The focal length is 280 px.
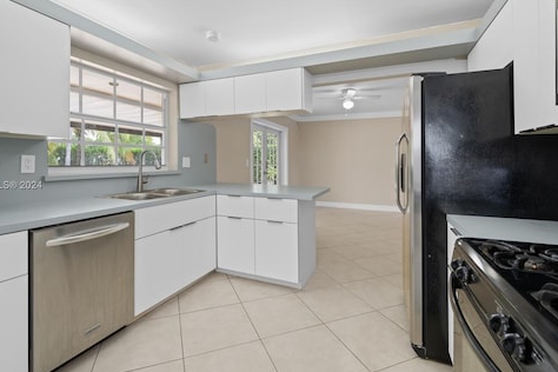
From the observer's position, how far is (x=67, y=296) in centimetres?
149

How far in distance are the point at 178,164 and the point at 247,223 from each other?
3.97 feet

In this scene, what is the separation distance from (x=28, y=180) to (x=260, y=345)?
6.25 feet

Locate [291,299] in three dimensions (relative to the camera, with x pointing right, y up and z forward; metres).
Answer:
(0.10, -0.97, 2.44)

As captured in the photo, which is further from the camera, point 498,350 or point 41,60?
point 41,60

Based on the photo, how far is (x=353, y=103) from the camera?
5.76 meters

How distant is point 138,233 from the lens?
6.45 ft

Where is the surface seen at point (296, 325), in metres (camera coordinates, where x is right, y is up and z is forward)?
(0.12, -1.00, 2.04)

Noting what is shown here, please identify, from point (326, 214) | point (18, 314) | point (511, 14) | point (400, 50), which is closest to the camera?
point (18, 314)

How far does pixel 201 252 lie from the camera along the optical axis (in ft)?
8.73

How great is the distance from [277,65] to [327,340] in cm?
249

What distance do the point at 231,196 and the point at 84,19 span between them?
5.80 ft

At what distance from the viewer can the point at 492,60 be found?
1944mm

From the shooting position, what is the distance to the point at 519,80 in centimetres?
146

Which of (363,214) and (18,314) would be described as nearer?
(18,314)

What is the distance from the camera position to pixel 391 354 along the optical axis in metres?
1.74

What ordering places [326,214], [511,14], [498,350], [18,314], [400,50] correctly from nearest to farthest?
[498,350] → [18,314] → [511,14] → [400,50] → [326,214]

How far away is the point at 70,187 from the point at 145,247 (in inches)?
30.8

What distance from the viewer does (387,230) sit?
513cm

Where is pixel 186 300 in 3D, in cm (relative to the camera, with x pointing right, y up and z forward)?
(-79, -97, 238)

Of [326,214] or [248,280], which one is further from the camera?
[326,214]

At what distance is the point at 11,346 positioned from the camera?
1263mm

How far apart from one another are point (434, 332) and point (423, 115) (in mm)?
1264
